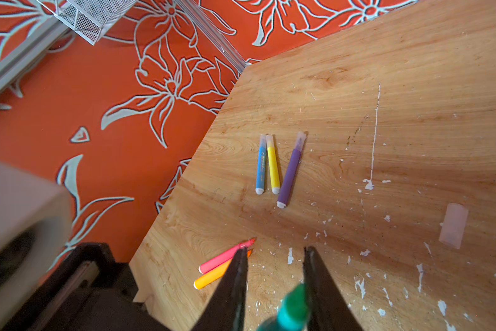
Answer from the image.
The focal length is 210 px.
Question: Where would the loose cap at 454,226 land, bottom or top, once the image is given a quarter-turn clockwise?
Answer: bottom

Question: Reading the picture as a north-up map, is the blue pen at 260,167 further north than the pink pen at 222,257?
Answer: yes

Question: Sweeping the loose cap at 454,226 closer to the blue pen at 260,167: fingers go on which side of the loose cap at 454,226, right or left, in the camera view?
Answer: right

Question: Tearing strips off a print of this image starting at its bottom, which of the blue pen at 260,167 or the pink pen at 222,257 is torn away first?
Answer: the pink pen

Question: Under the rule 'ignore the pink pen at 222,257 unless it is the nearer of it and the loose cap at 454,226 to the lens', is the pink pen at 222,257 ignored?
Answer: yes

